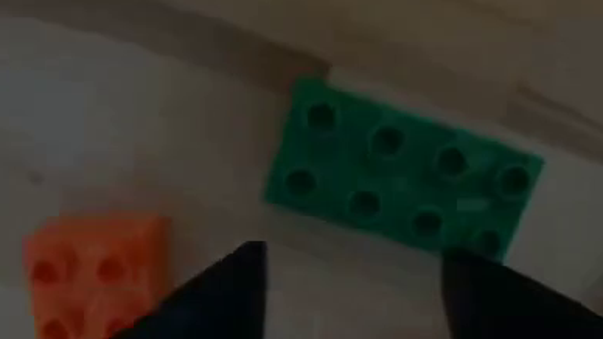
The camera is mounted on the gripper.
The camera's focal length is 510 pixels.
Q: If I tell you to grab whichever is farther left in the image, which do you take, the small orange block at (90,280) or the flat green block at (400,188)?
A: The small orange block.
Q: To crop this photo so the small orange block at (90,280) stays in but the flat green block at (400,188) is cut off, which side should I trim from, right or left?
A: Right.
